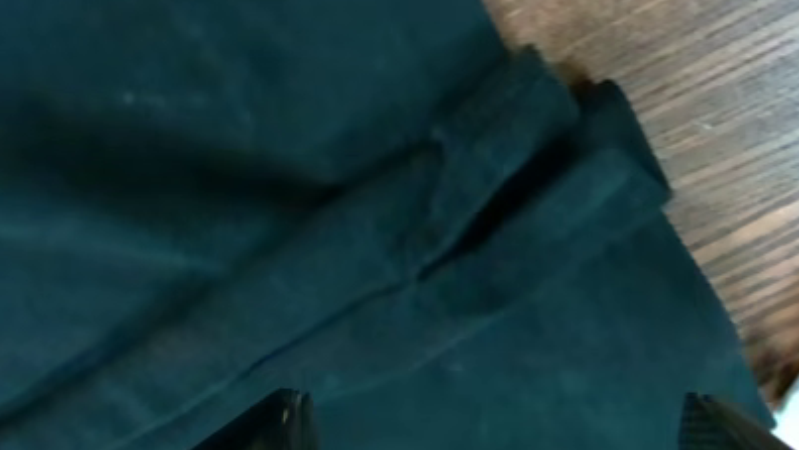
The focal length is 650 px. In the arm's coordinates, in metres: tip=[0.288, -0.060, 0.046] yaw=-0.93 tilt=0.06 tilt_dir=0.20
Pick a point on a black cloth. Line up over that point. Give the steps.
Black cloth: at (240, 189)
Where the gripper would land: (492, 251)
Error right in the picture ≈ -0.056 m
Error up in the picture ≈ 0.013 m
Picture right, in the arm's axes = (cos(yaw), sin(yaw)) = (cos(-0.93), sin(-0.93)) = (0.598, -0.802)
Picture up, in the arm's axes = (-sin(yaw), cos(yaw)) = (0.802, 0.598)
Move = error right · picture right + error up · picture up = -0.056 · (0.598, -0.802) + 0.013 · (0.802, 0.598) = (-0.023, 0.053) m
Goal = tip + move = (0.288, -0.060) + (-0.023, 0.053) = (0.265, -0.007) m
Distance to move = √((-0.023)² + 0.053²) = 0.058 m
Lined up before moving (within 0.02 m)? 0.058 ≥ 0.02, so no
